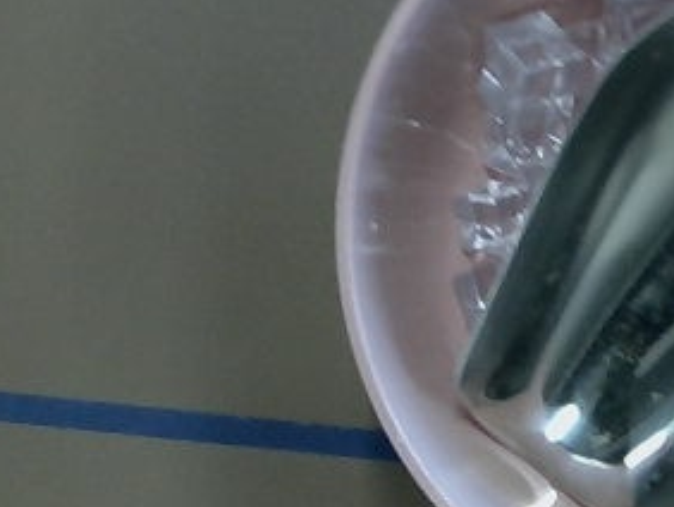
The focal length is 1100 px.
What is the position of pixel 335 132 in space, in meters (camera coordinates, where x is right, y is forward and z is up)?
(0.000, 0.359, 0.039)

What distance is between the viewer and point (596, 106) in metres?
0.25

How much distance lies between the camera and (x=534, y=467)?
0.951 ft

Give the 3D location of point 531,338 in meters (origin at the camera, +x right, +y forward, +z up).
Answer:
(0.049, 0.274, -0.021)

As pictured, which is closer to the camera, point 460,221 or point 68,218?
point 460,221

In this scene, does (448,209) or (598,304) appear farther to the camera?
(448,209)

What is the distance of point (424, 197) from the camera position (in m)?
0.30

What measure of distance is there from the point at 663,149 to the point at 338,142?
0.439ft

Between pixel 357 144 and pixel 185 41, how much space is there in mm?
129

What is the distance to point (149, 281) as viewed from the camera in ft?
1.23

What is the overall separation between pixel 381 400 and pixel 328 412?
104 millimetres

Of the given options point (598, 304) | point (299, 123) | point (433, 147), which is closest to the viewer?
point (598, 304)

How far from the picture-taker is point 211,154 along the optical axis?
1.207ft

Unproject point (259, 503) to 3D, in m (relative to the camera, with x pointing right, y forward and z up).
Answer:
(-0.025, 0.368, -0.081)

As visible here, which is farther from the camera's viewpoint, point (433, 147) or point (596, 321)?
point (433, 147)

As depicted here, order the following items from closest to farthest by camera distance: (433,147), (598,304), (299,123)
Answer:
(598,304)
(433,147)
(299,123)

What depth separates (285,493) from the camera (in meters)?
0.37

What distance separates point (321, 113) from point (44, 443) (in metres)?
0.14

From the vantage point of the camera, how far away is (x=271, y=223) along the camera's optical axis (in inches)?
14.35

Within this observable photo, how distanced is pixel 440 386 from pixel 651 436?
55 mm

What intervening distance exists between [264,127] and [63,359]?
101 millimetres

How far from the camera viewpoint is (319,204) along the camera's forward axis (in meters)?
0.36

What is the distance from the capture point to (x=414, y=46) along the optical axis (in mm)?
266
